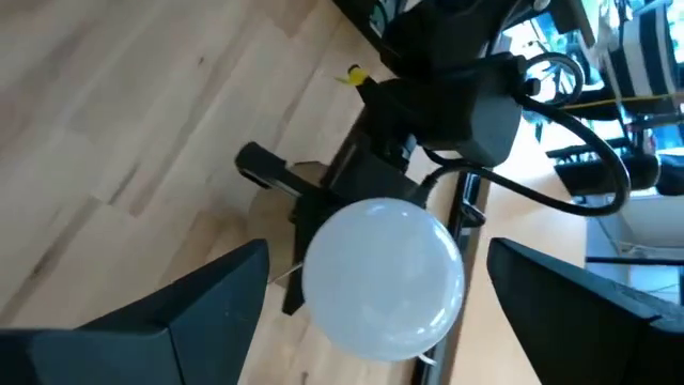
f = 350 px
depth to the lightbulb at (382, 280) - 13.3 cm
camera range to the surface at (437, 295) - 13.3 cm
the lightbulb at (382, 280) to the surface at (58, 128) straight line - 30.8 cm
the surface at (58, 128) z distance from camera - 28.4 cm
